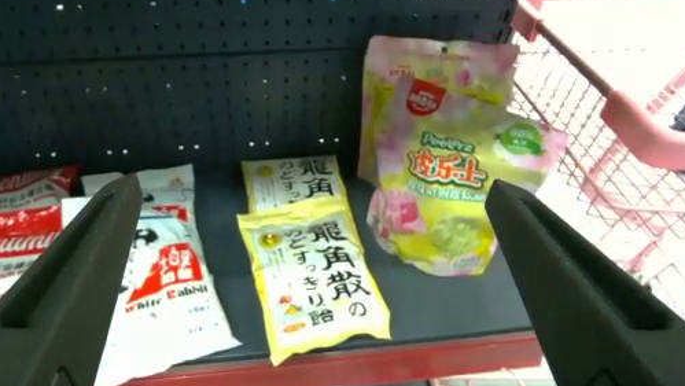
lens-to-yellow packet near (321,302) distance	457 millimeters
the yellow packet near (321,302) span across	119 millimeters
